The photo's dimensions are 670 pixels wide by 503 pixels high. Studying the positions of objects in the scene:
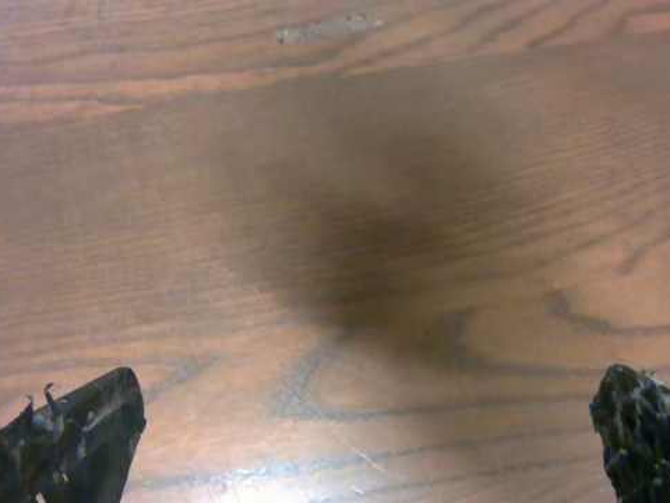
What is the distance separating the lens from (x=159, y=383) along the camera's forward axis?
26.4 centimetres

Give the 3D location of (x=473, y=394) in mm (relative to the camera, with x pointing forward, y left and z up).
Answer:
(256, -80, -82)

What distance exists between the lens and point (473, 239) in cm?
28.5

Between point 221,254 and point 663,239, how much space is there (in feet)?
0.94

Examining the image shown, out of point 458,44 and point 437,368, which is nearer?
point 437,368

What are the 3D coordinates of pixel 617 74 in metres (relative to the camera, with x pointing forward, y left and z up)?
(0.322, -0.211, 0.131)

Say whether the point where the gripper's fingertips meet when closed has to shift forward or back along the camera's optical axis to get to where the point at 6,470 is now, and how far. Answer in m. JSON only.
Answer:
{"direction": "back", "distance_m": 0.031}

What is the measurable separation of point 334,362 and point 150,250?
0.440 ft

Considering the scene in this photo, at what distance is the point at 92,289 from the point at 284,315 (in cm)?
11.7

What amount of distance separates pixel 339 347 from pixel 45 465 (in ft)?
0.67

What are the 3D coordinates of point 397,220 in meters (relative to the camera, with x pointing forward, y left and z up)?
(0.291, -0.041, 0.020)

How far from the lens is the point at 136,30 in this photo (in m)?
0.34

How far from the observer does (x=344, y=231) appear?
0.29 meters

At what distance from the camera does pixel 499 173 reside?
0.30 m

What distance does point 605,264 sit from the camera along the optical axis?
0.910ft

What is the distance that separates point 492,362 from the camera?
0.26 meters

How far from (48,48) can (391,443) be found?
1.185 ft

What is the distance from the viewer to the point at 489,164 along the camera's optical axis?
30.1 cm

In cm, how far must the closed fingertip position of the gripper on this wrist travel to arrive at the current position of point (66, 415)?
5.3

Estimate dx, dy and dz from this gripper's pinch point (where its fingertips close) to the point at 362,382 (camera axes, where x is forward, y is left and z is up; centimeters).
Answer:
(16.6, -1.1, -4.1)

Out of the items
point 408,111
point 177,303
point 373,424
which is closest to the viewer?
point 373,424

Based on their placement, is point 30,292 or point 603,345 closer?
point 603,345

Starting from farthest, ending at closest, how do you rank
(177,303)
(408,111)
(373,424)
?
(408,111), (177,303), (373,424)

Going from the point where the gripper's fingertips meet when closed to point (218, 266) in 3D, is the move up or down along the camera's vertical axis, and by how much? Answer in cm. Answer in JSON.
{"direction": "up", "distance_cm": 2.5}

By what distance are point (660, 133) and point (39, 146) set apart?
0.43 metres

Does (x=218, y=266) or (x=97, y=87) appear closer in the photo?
(x=218, y=266)

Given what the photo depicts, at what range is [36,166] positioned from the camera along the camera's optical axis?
12.17 inches
